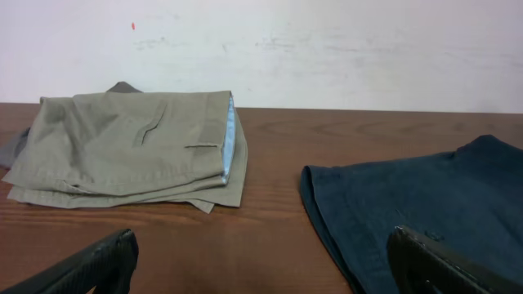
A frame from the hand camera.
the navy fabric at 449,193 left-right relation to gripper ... Right
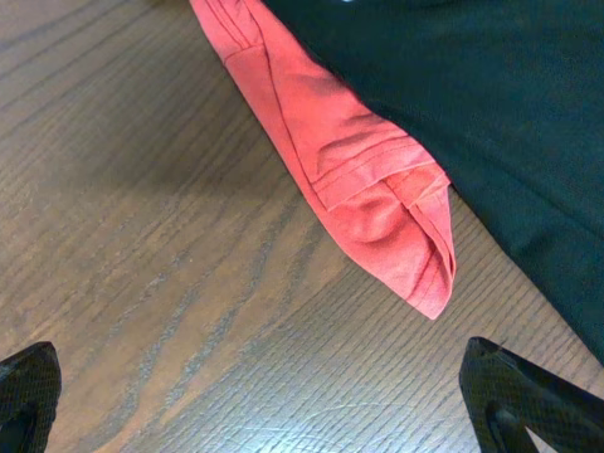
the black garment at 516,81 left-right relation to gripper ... Right
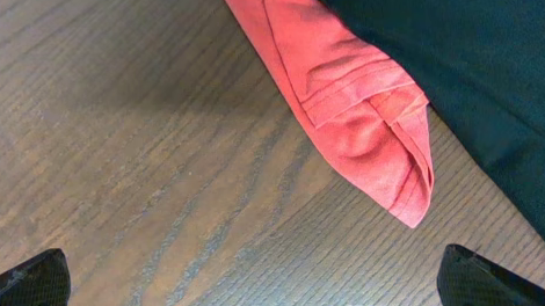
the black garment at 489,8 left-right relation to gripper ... Right
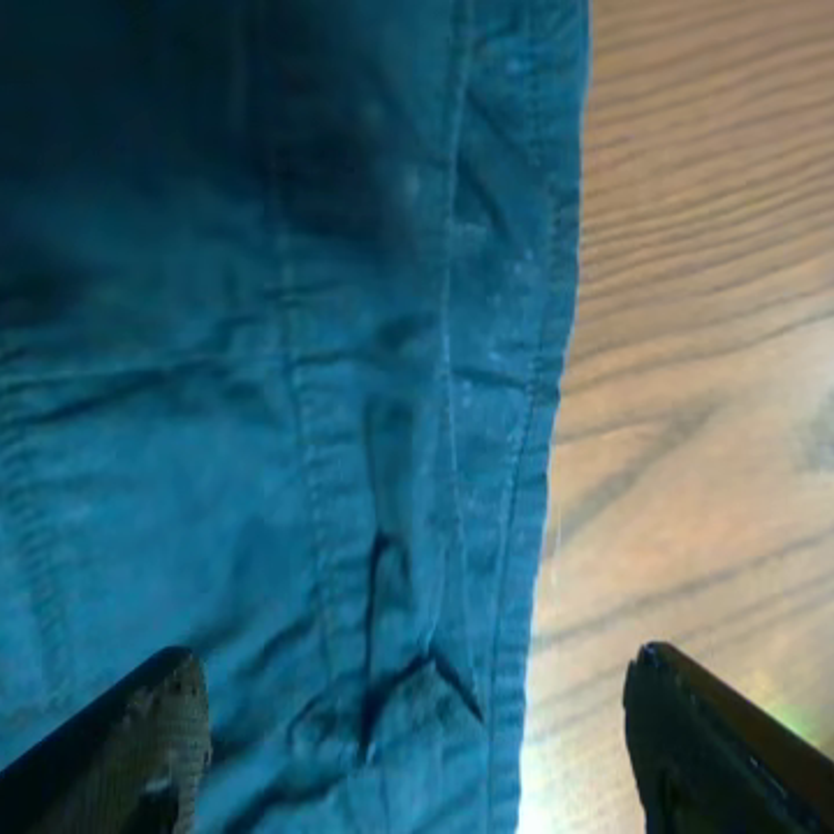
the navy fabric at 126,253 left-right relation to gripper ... Left
